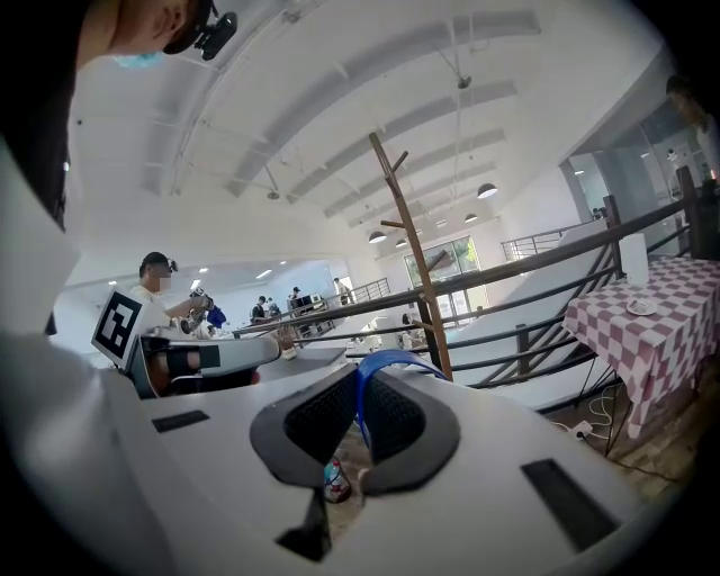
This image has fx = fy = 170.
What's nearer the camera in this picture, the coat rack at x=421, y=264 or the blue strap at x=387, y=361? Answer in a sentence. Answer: Looking at the coat rack at x=421, y=264 and the blue strap at x=387, y=361, what sits nearer the lens is the blue strap.
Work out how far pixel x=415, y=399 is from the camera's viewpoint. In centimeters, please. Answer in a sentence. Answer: Seen from the camera, pixel x=415, y=399 lies at a depth of 6.5 centimeters.
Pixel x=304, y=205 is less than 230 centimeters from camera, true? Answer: No.
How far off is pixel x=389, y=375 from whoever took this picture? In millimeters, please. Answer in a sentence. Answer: Looking through the camera, pixel x=389, y=375 is about 88 millimeters away.
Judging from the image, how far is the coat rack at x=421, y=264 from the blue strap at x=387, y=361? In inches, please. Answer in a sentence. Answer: The real-world distance between the coat rack at x=421, y=264 and the blue strap at x=387, y=361 is approximately 20.0 inches.
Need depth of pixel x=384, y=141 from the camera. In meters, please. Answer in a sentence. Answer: Measured from the camera, pixel x=384, y=141 is 2.791 meters away.
